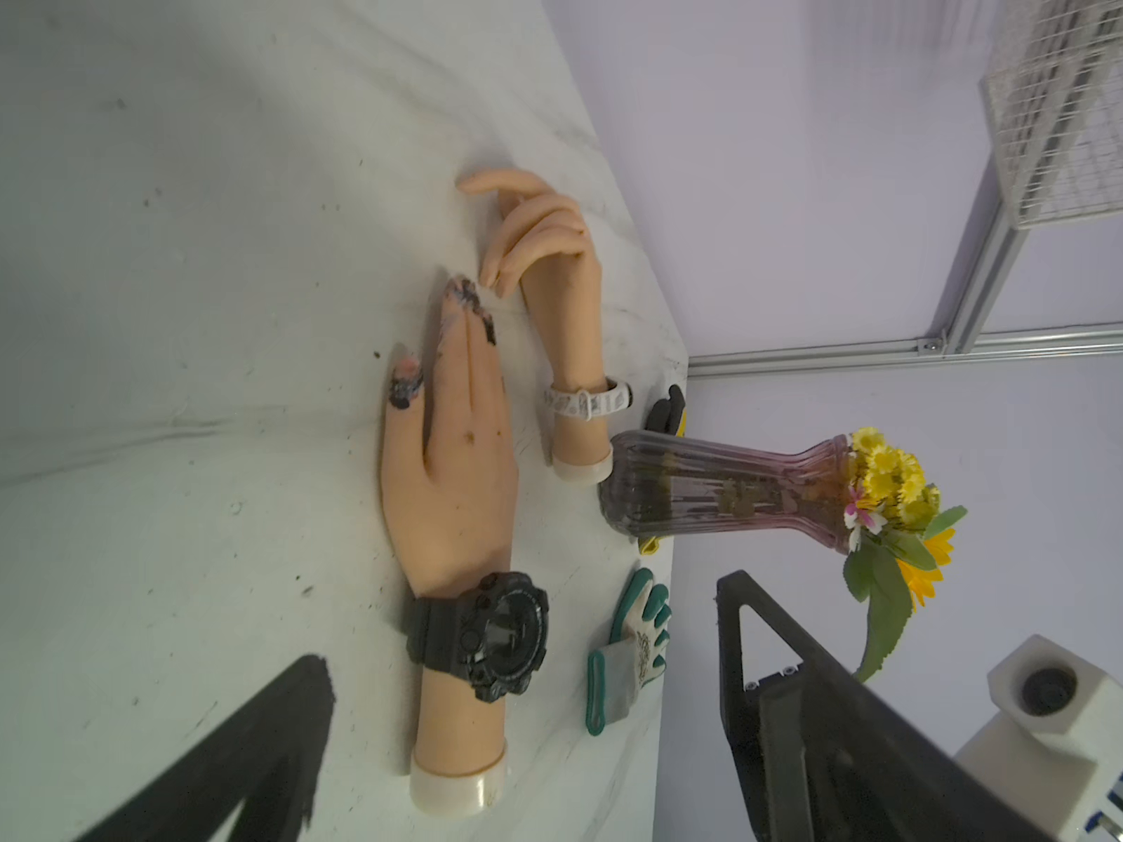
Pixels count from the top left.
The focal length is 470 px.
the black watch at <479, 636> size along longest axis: 67 mm
